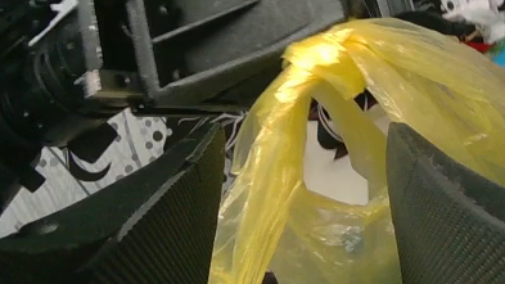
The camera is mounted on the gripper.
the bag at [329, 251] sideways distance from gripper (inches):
right by 0.3
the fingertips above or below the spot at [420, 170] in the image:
above
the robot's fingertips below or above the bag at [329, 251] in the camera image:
above
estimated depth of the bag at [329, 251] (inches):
6.4
